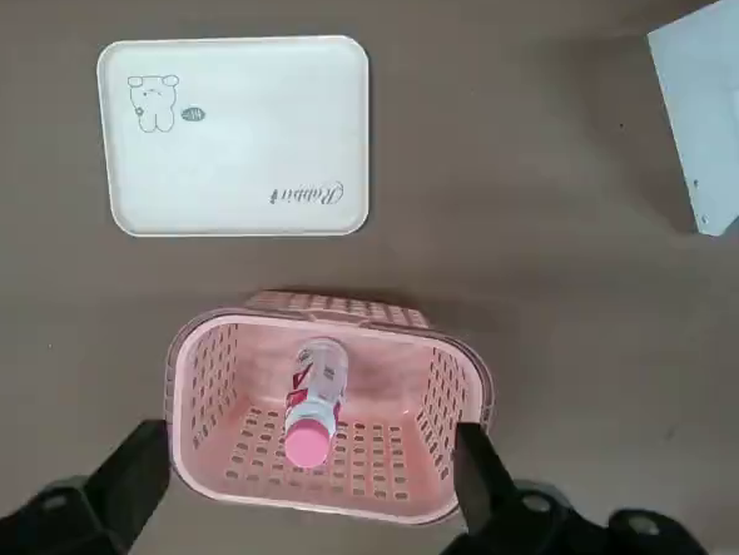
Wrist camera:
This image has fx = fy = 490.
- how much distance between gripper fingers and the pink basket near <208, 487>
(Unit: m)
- Distance is 0.381 m.
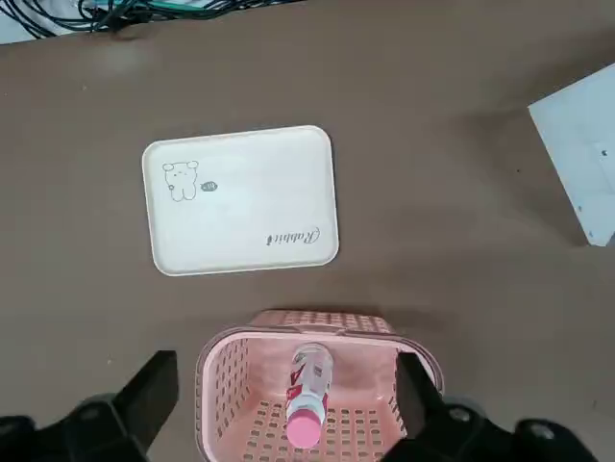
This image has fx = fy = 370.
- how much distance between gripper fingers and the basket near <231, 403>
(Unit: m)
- Distance is 0.444 m.
